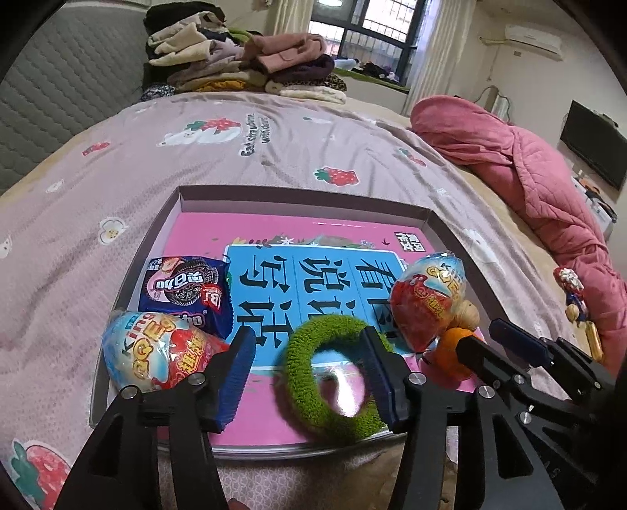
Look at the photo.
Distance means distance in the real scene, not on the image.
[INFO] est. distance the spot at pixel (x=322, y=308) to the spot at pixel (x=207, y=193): 16cm
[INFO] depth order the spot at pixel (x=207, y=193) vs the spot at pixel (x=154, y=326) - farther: the spot at pixel (x=207, y=193)
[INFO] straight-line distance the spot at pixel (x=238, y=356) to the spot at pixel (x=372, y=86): 301cm
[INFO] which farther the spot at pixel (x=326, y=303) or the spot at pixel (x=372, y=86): the spot at pixel (x=372, y=86)
